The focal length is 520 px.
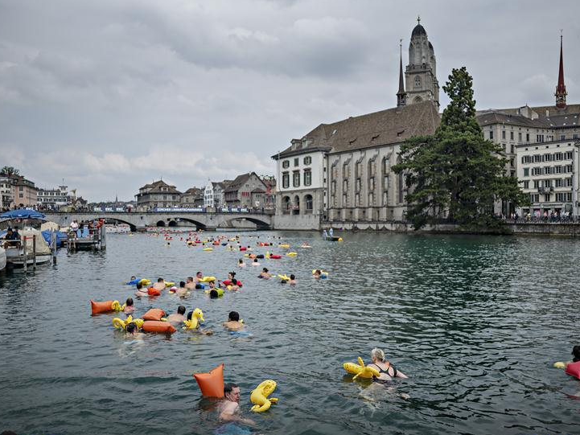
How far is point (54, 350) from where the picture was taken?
47.4ft

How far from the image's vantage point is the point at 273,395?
10901 millimetres

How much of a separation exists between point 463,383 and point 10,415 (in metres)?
9.55

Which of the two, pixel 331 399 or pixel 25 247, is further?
pixel 25 247

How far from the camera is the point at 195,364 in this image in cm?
1307

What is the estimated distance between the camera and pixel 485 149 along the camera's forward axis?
68272 millimetres

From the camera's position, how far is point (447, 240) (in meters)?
61.5

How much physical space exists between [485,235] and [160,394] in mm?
65169

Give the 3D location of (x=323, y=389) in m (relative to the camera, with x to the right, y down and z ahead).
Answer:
(0.74, 3.79, 11.28)

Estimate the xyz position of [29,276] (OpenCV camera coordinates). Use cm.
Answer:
(-1602, 362, 3154)

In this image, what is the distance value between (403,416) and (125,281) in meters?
23.1

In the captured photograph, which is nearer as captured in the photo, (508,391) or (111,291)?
(508,391)

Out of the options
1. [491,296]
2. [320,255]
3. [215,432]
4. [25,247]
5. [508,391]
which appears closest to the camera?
[215,432]

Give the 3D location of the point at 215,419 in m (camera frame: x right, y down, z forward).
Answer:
(-1.42, 3.84, 9.72)

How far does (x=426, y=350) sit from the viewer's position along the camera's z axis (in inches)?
563

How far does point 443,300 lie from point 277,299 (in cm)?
722

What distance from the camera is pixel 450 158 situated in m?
69.1

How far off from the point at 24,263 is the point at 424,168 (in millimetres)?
55081

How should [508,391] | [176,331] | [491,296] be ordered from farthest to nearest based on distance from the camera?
[491,296] → [176,331] → [508,391]

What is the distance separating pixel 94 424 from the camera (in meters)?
9.56

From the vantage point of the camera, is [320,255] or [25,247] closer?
[25,247]

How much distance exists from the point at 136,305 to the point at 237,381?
11.1 meters

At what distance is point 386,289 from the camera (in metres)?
25.4
